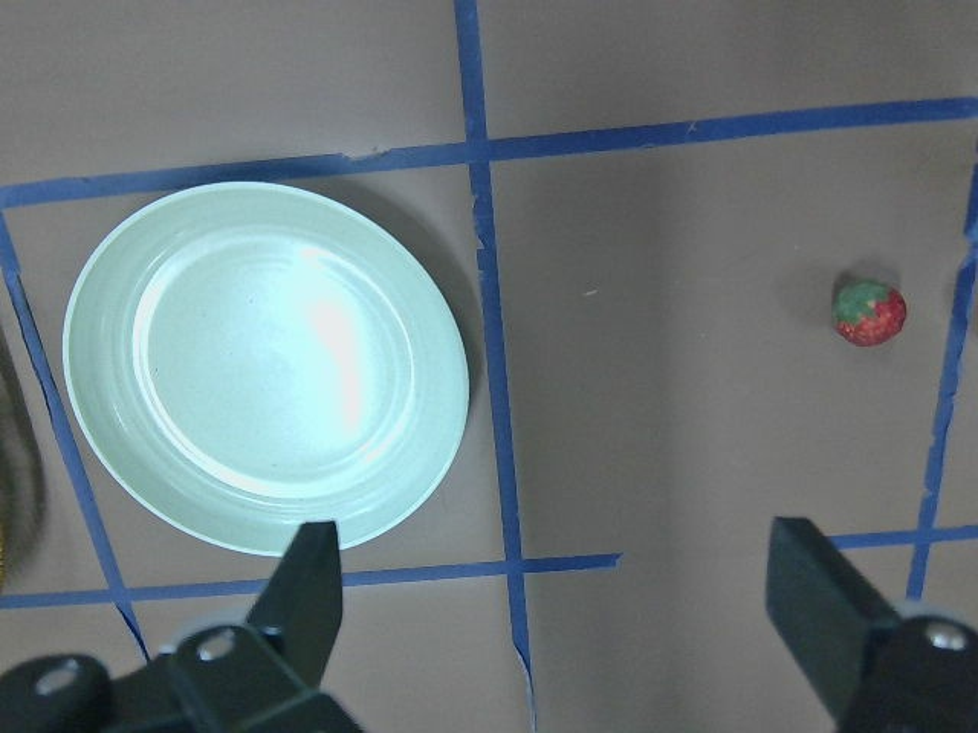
Q: Lateral offset direction of the plate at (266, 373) relative to the TCP: left or right?
A: Left
Q: If the end effector travels 3.7 inches straight along where it's pointed, does it stop short of the plate?
A: Yes
